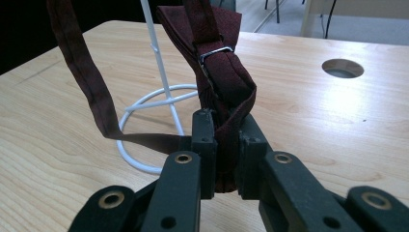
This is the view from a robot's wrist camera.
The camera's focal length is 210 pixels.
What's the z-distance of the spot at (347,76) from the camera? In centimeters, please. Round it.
approx. 27 cm
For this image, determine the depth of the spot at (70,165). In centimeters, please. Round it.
approx. 21 cm
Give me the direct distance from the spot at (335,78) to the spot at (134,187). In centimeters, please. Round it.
approx. 27 cm
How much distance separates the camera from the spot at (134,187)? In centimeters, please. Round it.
approx. 19 cm
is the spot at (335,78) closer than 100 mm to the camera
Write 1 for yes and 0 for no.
0
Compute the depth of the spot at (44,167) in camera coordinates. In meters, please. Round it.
approx. 0.22 m
